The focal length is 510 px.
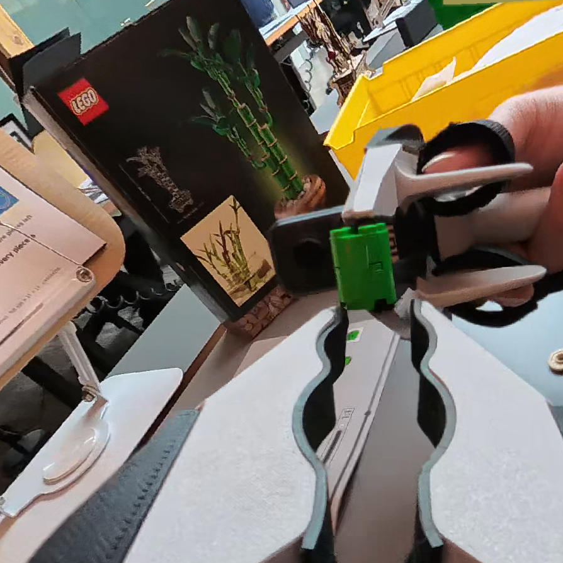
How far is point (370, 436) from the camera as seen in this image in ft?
1.067

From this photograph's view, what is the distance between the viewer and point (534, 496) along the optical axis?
0.219ft

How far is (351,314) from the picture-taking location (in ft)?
1.496

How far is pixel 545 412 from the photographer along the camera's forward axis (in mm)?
83

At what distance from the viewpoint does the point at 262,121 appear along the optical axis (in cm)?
51.4

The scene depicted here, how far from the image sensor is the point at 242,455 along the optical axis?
0.084m

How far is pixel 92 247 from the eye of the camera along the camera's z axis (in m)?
0.499
